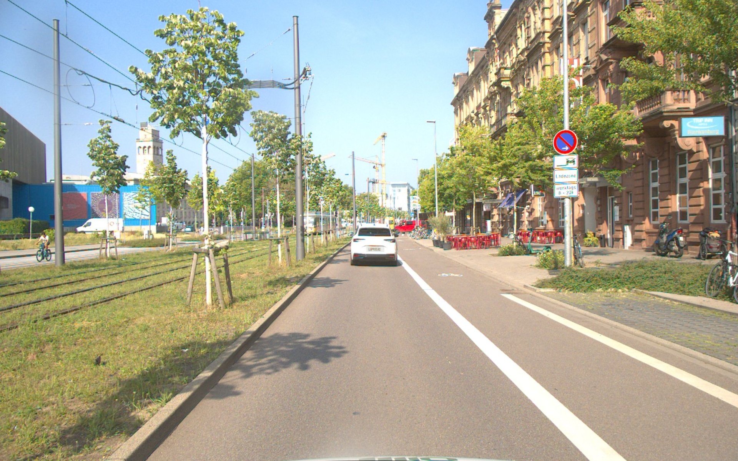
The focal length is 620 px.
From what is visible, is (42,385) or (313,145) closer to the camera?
(42,385)

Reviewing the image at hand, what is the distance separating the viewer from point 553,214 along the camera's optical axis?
39257 mm

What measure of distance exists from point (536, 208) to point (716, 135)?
21.6 metres

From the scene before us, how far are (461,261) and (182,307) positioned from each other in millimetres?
16697

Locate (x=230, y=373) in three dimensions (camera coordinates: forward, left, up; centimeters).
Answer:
(631, 147, -142)

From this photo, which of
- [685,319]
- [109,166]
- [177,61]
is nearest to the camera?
[685,319]

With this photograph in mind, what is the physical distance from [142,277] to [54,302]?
22.2 ft

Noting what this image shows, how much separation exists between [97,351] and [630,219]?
83.4 feet

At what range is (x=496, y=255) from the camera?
91.5ft

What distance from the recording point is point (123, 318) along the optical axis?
10.2 metres

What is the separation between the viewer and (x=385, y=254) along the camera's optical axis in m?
23.0

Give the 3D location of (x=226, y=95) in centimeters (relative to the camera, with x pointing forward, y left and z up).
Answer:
(1074, 256, 218)

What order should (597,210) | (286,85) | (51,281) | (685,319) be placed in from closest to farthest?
(685,319)
(51,281)
(286,85)
(597,210)

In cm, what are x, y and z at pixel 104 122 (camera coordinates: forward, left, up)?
(3061, 1335, 491)

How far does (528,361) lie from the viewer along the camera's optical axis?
7.12 meters

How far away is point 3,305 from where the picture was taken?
12.8 meters

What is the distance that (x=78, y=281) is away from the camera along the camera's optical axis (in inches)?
716

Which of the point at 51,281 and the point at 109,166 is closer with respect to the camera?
the point at 51,281

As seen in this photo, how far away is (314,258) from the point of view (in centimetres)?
2635

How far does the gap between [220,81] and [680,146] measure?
1772cm

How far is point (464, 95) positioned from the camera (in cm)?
7207

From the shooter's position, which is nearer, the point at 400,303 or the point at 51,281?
the point at 400,303

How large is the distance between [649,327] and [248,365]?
6129 mm
